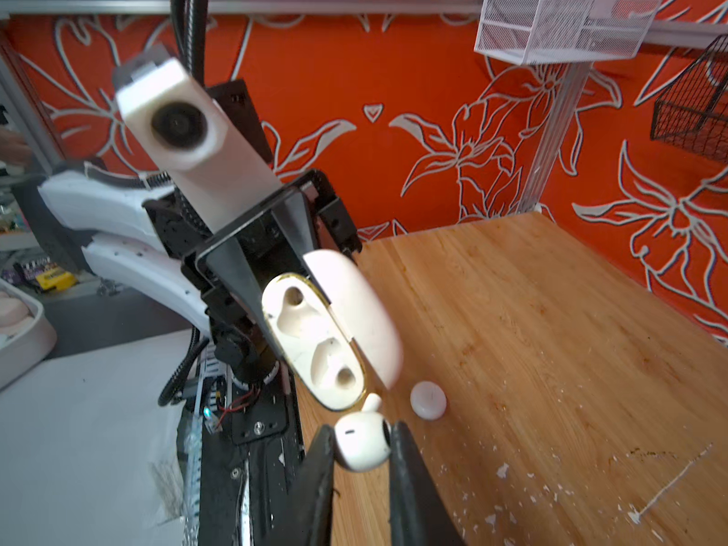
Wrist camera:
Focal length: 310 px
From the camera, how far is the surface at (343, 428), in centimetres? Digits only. 9.0
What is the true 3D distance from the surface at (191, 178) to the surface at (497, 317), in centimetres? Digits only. 54.0
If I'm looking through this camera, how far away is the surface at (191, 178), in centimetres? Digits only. 15.5
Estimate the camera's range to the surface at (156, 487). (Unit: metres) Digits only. 0.359
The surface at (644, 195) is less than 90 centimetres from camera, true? yep
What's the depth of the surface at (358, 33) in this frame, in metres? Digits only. 0.527
